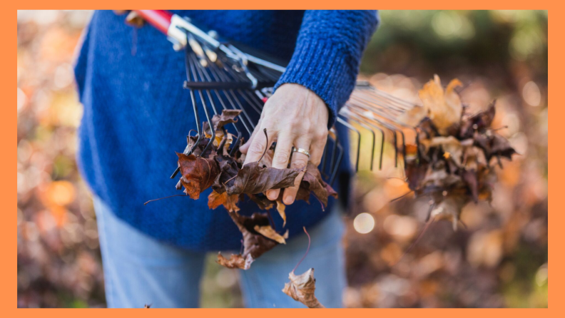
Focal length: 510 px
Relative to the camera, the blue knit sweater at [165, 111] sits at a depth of 31.7 inches.
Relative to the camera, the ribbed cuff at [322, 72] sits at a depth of 27.3 inches.
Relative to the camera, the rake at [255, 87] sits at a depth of 30.3 inches.
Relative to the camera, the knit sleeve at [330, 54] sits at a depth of 28.2 inches.
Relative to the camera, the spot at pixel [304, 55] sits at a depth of 27.8 inches.
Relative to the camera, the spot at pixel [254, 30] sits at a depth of 32.2 inches.
